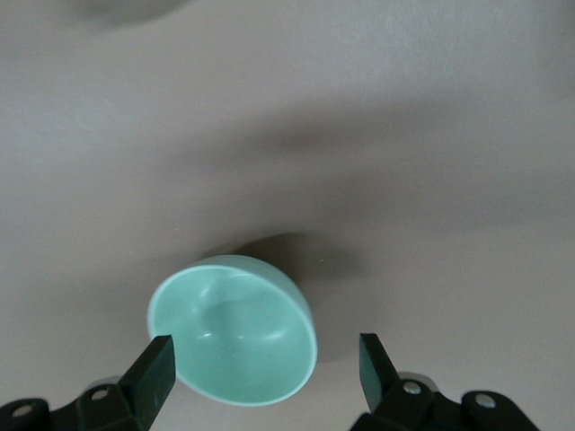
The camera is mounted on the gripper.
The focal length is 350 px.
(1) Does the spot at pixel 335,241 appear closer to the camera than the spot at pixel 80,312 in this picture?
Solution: Yes.
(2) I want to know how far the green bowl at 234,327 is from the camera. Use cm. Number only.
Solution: 31.5
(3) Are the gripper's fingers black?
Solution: Yes, the gripper's fingers are black.
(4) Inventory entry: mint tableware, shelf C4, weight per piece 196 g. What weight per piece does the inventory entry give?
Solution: The entry gives a weight of 196 g per piece.
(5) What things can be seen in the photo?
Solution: A mint-green bowl or cup sits on a plain grey surface, with two black gripper fingers at the bottom edge.
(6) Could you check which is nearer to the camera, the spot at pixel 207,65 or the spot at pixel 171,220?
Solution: spot at pixel 207,65
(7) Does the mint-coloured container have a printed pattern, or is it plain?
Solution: It is plain and smooth, with a few shiny highlights inside.
